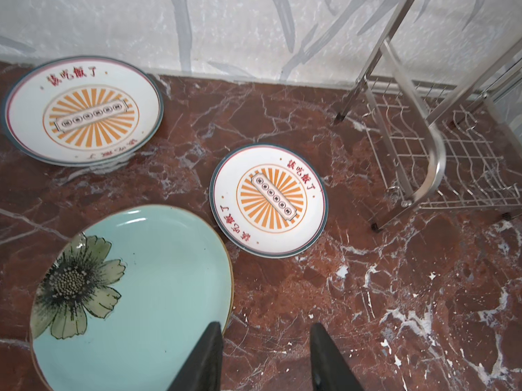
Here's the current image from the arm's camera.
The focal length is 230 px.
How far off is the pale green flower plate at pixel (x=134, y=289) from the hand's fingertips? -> 23.5 centimetres
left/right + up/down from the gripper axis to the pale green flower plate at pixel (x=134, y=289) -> left: 15.6 centimetres, down: 11.4 centimetres
